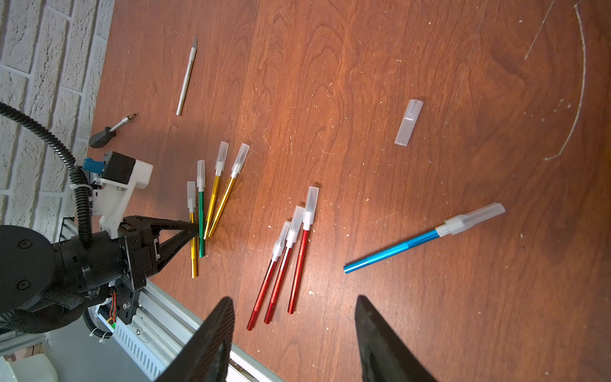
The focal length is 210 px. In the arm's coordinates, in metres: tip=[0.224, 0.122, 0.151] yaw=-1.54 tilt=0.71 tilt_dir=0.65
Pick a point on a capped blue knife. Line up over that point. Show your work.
Capped blue knife: at (396, 249)
Where the gripper would land: (358, 253)
Error right in the picture: about 0.036 m
Error up in the picture: about 0.008 m
Picture right, in the arm's axes = (cos(yaw), sin(yaw)) = (cos(-1.54), sin(-1.54)) = (0.031, -1.000)
Picture up, in the arm's axes = (-sin(yaw), cos(yaw)) = (1.000, 0.031)
Move = error right * picture right + error up * picture up = 0.036 * (0.031, -1.000) + 0.008 * (1.000, 0.031) = (0.009, -0.036) m
Goal = tip + move = (0.224, 0.122) + (0.009, -0.036) = (0.233, 0.086) m
Distance to move = sqrt(0.009^2 + (-0.036)^2) = 0.037 m
Already lined up (within 0.02 m)? 0.037 >= 0.02, so no
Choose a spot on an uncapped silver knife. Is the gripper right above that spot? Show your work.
Uncapped silver knife: at (186, 75)
Where the gripper would land: (358, 253)
Error right in the picture: about -0.285 m
Error up in the picture: about 0.257 m
Picture right, in the arm's axes = (cos(yaw), sin(yaw)) = (cos(-1.54), sin(-1.54)) = (0.031, -1.000)
Picture up, in the arm's axes = (-sin(yaw), cos(yaw)) = (1.000, 0.031)
Move = error right * picture right + error up * picture up = -0.285 * (0.031, -1.000) + 0.257 * (1.000, 0.031) = (0.248, 0.293) m
Goal = tip + move = (0.224, 0.122) + (0.248, 0.293) = (0.472, 0.415) m
Distance to move = sqrt(0.248^2 + 0.293^2) = 0.384 m
Lined up (within 0.02 m)? 0.384 >= 0.02, so no
